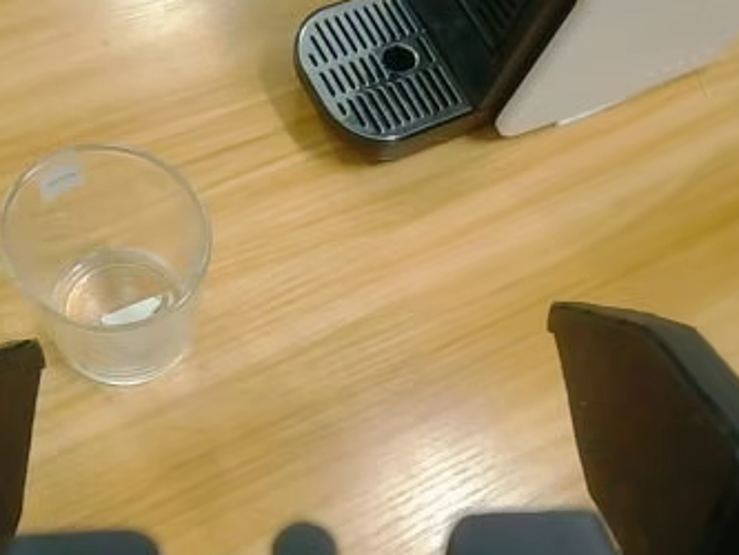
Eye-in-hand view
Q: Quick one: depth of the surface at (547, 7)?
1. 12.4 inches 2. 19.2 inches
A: 1
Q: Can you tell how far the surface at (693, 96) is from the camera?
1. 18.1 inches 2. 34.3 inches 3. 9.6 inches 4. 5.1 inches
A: 1
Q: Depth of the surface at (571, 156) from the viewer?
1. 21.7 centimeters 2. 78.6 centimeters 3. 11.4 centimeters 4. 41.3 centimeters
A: 4
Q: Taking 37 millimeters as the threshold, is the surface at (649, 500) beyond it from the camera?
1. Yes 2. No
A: 1
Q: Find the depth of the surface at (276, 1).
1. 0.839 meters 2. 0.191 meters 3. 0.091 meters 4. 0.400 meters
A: 4
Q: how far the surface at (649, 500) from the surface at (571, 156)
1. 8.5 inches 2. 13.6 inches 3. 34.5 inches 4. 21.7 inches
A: 2
